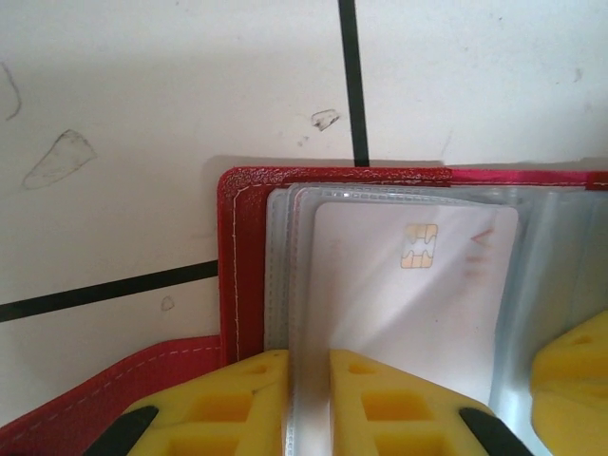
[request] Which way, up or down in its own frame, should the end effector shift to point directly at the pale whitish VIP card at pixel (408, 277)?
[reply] up
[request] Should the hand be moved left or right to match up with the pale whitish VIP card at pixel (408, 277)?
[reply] right
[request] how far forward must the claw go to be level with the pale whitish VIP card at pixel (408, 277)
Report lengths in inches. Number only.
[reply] 0.4
